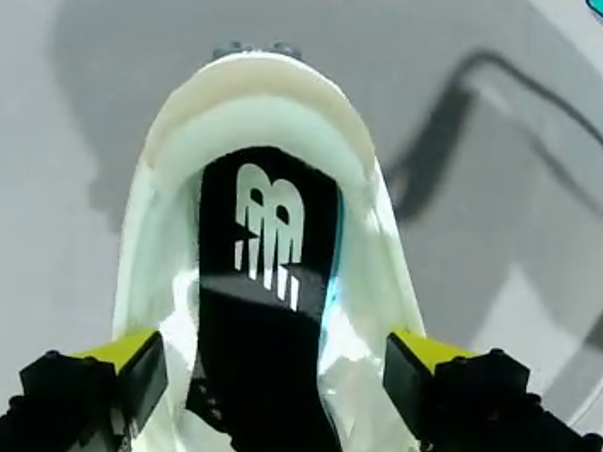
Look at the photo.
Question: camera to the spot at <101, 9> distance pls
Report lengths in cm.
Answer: 14.9

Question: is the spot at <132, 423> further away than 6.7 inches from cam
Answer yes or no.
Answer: no

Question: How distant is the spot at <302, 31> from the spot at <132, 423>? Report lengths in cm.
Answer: 18.4

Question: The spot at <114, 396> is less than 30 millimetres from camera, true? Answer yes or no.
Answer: no

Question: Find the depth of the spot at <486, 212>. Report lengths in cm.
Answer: 20.5

